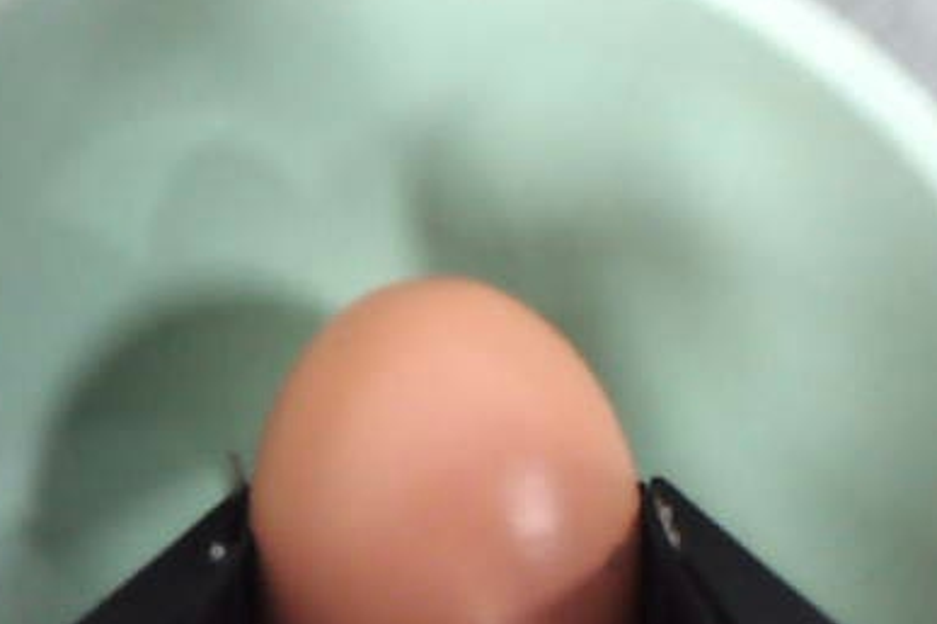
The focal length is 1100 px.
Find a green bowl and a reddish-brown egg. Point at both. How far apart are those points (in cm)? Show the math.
Green bowl: at (1, 269), depth ~ 12.5 cm
Reddish-brown egg: at (446, 484), depth ~ 10.6 cm
Gap across the image ~ 5.5 cm
Depth gap = 12.5 - 10.6 = 1.9 cm
Distance = sqrt(gap across the image**2 + depth gap**2) = sqrt(5.5**2 + 1.9**2) = 5.8 cm
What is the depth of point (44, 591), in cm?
13.8
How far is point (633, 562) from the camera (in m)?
0.114
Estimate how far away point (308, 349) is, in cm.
11.8
